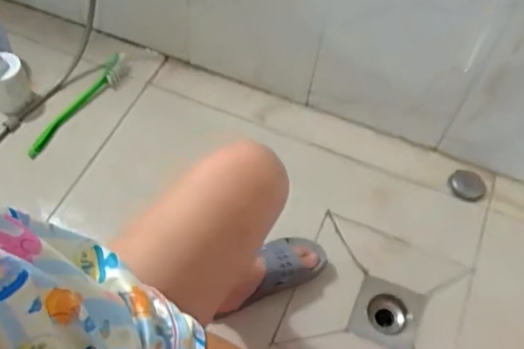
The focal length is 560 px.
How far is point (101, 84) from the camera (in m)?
1.25
